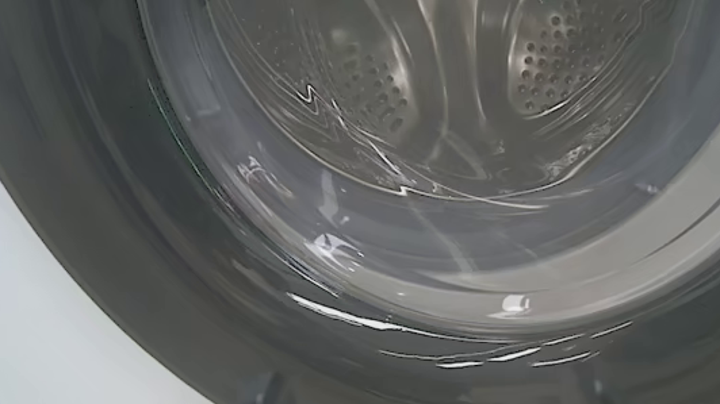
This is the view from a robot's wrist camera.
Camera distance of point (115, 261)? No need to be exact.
37 cm.
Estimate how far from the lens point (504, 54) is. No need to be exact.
38 cm.
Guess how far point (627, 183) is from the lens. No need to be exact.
38 cm.
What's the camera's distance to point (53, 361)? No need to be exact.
45 cm.
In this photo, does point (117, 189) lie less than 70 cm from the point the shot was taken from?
Yes.
